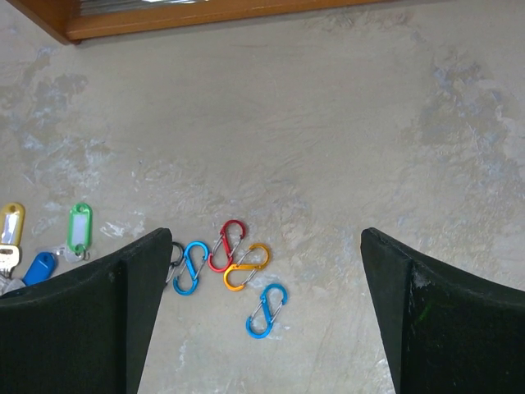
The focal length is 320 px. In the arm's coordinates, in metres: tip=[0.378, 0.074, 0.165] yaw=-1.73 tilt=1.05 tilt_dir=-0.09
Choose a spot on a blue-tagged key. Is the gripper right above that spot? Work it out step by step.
Blue-tagged key: at (41, 270)
Going straight down, the gripper lands at: (286, 243)
Gap right in the image ≈ -0.243 m
Gap up in the image ≈ -0.025 m
Image right, in the arm's axes = (cos(yaw), sin(yaw)) = (cos(-1.73), sin(-1.73)) = (-0.159, -0.987)
Image up, in the arm's axes = (-sin(yaw), cos(yaw)) = (0.987, -0.159)
Move = gap right · image right + gap up · image up = -0.243 · (-0.159, -0.987) + (-0.025) · (0.987, -0.159) = (0.014, 0.244) m
Target = tip + move = (0.378, 0.074) + (0.014, 0.244) = (0.392, 0.318) m
Distance to move = √(0.014² + 0.244²) = 0.244 m
Lined up (within 0.02 m)? 0.244 ≥ 0.02, so no
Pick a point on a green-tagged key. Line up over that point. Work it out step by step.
Green-tagged key: at (79, 234)
Going straight down, the gripper lands at: (286, 243)
Gap right in the image ≈ -0.205 m
Gap up in the image ≈ 0.011 m
Image right, in the arm's axes = (cos(yaw), sin(yaw)) = (cos(-1.73), sin(-1.73)) = (-0.159, -0.987)
Image up, in the arm's axes = (-sin(yaw), cos(yaw)) = (0.987, -0.159)
Move = gap right · image right + gap up · image up = -0.205 · (-0.159, -0.987) + 0.011 · (0.987, -0.159) = (0.043, 0.201) m
Target = tip + move = (0.378, 0.074) + (0.043, 0.201) = (0.421, 0.275) m
Distance to move = √(0.043² + 0.201²) = 0.206 m
Already lined up (within 0.02 m)? 0.206 ≥ 0.02, so no
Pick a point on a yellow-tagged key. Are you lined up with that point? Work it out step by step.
Yellow-tagged key: at (13, 213)
Going straight down, the gripper lands at: (286, 243)
Gap right in the image ≈ -0.279 m
Gap up in the image ≈ 0.033 m
Image right, in the arm's axes = (cos(yaw), sin(yaw)) = (cos(-1.73), sin(-1.73)) = (-0.159, -0.987)
Image up, in the arm's axes = (-sin(yaw), cos(yaw)) = (0.987, -0.159)
Move = gap right · image right + gap up · image up = -0.279 · (-0.159, -0.987) + 0.033 · (0.987, -0.159) = (0.077, 0.270) m
Target = tip + move = (0.378, 0.074) + (0.077, 0.270) = (0.455, 0.344) m
Distance to move = √(0.077² + 0.270²) = 0.281 m
Lined up (within 0.02 m)? 0.281 ≥ 0.02, so no
